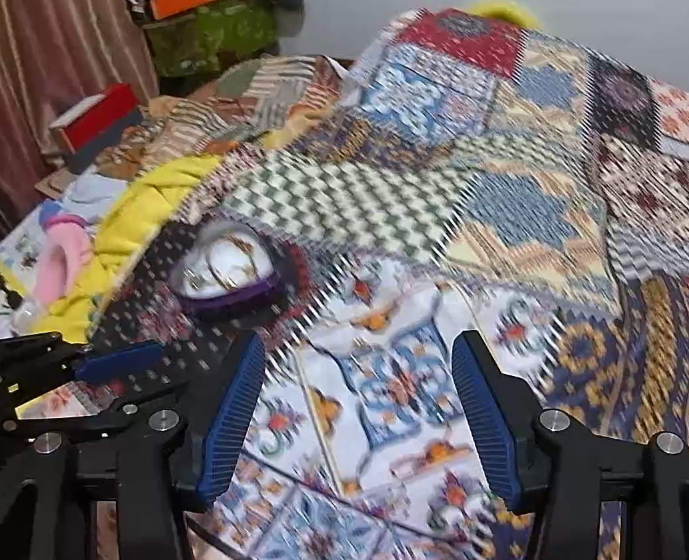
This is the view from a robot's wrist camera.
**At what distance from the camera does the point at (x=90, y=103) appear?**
99.7 cm

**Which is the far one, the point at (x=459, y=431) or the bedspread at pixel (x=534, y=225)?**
the bedspread at pixel (x=534, y=225)

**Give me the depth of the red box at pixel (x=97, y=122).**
100.9 cm

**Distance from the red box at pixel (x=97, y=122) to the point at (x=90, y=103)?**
7.5 cm

